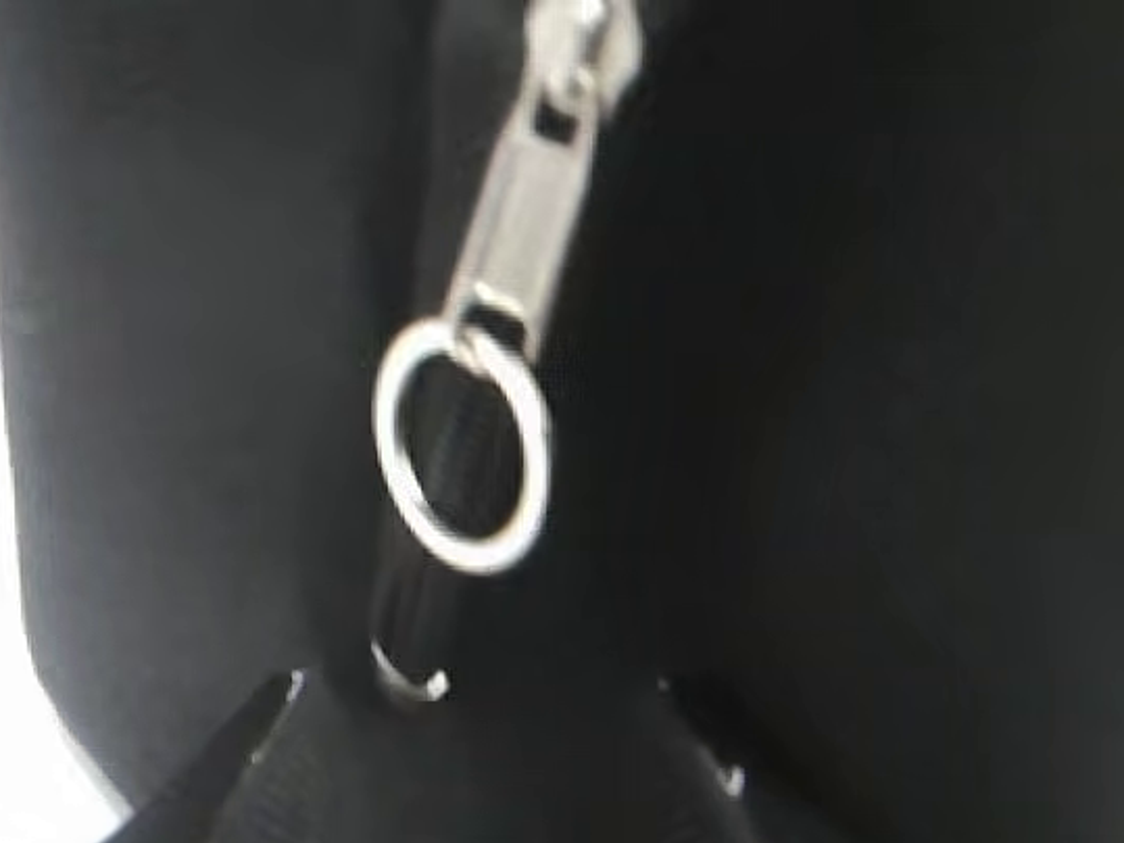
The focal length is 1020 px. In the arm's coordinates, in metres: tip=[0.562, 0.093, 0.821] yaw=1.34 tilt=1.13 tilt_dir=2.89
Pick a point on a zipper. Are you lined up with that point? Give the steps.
Zipper: at (520, 230)
Going straight down, the gripper lands at: (478, 768)
Offset right in the image ~ 0.000 m
Offset up in the image ~ 0.023 m
Image right, in the arm's axes = (cos(yaw), sin(yaw)) = (cos(1.34), sin(1.34)) = (0.229, 0.973)
Image up, in the arm's axes = (-sin(yaw), cos(yaw)) = (-0.973, 0.229)
Move = offset right * image right + offset up * image up = 0.000 * (0.229, 0.973) + 0.023 * (-0.973, 0.229) = (-0.022, 0.005) m
Target = tip + move = (0.562, 0.093) + (-0.022, 0.005) = (0.540, 0.098) m
Distance to move = sqrt((-0.022)**2 + 0.005**2) = 0.023 m
Lined up (within 0.02 m)? 0.023 >= 0.02, so no
